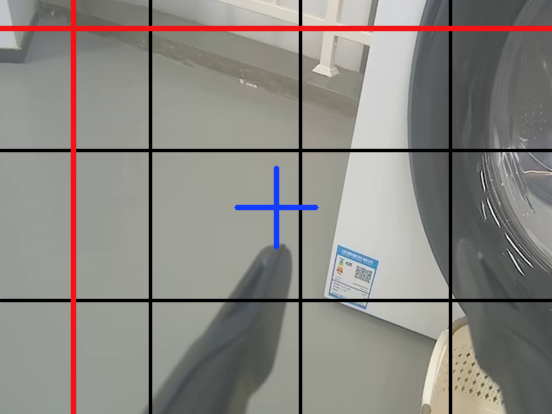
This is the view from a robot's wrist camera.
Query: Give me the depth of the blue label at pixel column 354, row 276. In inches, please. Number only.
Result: 25.1
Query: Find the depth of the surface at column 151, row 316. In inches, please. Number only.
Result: 26.3
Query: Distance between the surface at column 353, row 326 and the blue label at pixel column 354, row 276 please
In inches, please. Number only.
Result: 3.2
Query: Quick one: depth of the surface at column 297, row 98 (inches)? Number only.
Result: 49.8
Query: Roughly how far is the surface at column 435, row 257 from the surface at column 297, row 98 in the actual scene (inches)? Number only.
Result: 33.7
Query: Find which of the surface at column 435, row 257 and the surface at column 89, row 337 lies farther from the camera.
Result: surface at column 89, row 337
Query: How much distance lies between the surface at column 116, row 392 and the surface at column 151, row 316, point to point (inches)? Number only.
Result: 4.5
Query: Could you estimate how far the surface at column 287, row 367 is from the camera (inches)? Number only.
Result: 23.6
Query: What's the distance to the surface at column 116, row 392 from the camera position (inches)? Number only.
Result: 22.6
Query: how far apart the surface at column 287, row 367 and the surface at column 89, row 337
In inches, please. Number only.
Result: 10.2
